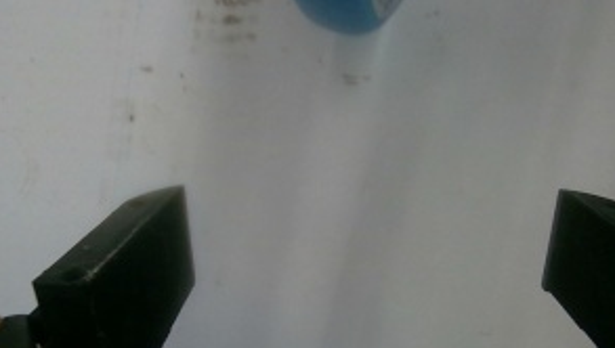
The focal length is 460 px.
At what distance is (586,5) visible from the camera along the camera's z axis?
24.7 centimetres

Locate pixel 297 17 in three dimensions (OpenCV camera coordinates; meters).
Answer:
(-0.006, -0.092, 0.273)

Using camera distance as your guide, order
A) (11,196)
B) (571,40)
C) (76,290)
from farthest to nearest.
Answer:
(11,196) → (571,40) → (76,290)

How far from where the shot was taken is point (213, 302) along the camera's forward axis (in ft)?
0.909

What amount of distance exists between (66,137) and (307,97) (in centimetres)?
15.7

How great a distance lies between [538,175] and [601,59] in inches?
2.79

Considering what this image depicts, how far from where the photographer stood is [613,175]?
0.243 metres

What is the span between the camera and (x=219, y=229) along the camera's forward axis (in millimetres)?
278

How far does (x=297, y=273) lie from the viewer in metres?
0.269

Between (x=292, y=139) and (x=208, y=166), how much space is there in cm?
5.4

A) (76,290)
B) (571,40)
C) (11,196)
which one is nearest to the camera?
(76,290)

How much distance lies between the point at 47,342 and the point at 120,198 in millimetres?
233

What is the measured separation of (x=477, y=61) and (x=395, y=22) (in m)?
0.052

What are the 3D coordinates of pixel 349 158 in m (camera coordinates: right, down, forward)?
(0.025, -0.009, 0.266)

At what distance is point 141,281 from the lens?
0.266 feet

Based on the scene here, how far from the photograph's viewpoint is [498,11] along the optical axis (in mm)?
254

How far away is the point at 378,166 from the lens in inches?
10.36

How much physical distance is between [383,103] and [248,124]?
8.0cm

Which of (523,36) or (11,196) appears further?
(11,196)

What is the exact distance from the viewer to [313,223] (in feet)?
0.880

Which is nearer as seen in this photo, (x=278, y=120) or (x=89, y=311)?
(x=89, y=311)

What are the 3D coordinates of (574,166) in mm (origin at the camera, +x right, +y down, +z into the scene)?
(147, -4, 246)
